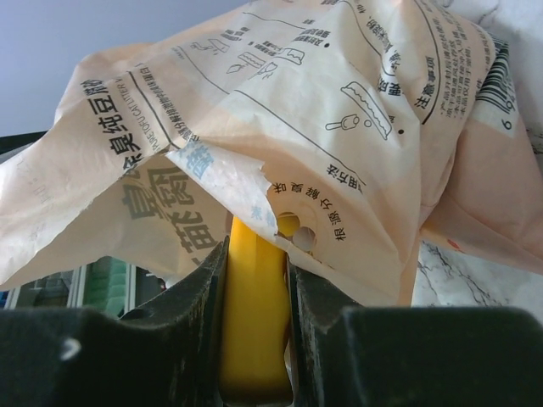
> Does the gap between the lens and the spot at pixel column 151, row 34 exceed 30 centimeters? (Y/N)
Y.
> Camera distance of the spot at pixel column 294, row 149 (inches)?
4.5 inches from the camera.
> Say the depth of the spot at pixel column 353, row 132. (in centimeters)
About 11.6 centimeters from the camera.
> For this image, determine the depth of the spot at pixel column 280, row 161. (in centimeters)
Its depth is about 11.5 centimeters.
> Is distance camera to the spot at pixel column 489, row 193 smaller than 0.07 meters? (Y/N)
N.
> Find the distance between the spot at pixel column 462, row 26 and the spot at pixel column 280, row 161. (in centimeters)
About 8.9 centimeters.
